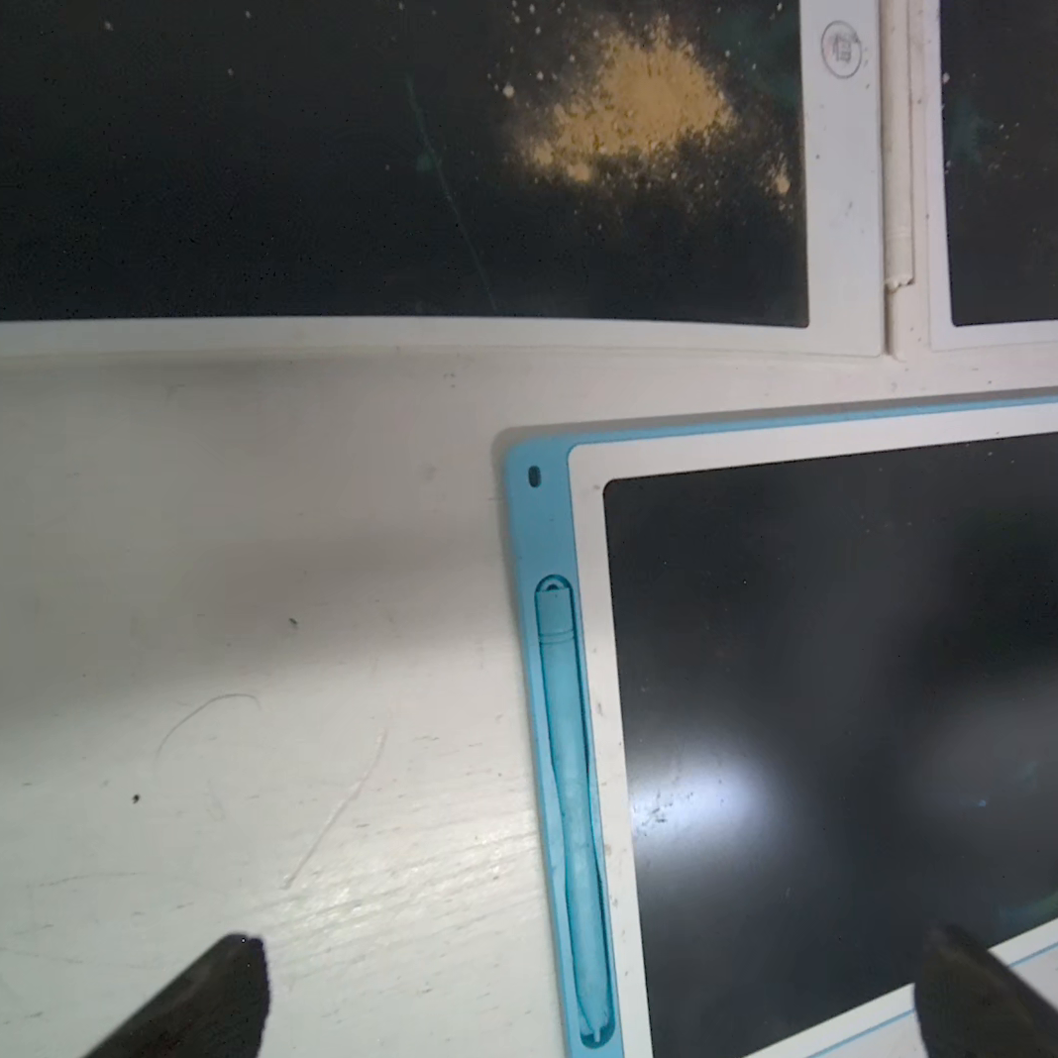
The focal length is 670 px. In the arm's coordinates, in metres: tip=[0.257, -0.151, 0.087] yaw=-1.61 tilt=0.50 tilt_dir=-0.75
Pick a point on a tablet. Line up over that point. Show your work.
Tablet: pixel (873, 629)
Spot straight below the gripper: (485, 764)
Error right in the image ≈ 0.124 m
Error up in the image ≈ 0.026 m
Image right, in the arm's axes = (cos(yaw), sin(yaw)) = (cos(-1.61), sin(-1.61)) = (-0.039, -0.999)
Image up, in the arm's axes = (-sin(yaw), cos(yaw)) = (0.999, -0.039)
Move = error right × image right + error up × image up = 0.124 × (-0.039, -0.999) + 0.026 × (0.999, -0.039) = (0.021, -0.125) m
New position = tip + move = (0.257, -0.151) + (0.021, -0.125) = (0.278, -0.276) m
Length of the move = √(0.021² + (-0.125)²) = 0.127 m
Lined up to begin with (within 0.02 m)? 0.127 ≥ 0.02, so no
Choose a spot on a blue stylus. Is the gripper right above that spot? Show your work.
Blue stylus: pixel (556, 591)
Spot straight below the gripper: (485, 764)
Error right in the image ≈ 0.019 m
Error up in the image ≈ 0.042 m
Image right, in the arm's axes = (cos(yaw), sin(yaw)) = (cos(-1.61), sin(-1.61)) = (-0.039, -0.999)
Image up, in the arm's axes = (-sin(yaw), cos(yaw)) = (0.999, -0.039)
Move = error right × image right + error up × image up = 0.019 × (-0.039, -0.999) + 0.042 × (0.999, -0.039) = (0.041, -0.021) m
New position = tip + move = (0.257, -0.151) + (0.041, -0.021) = (0.298, -0.172) m
Length of the move = √(0.041² + (-0.021)²) = 0.046 m
Lined up (within 0.02 m)? 0.046 ≥ 0.02, so no
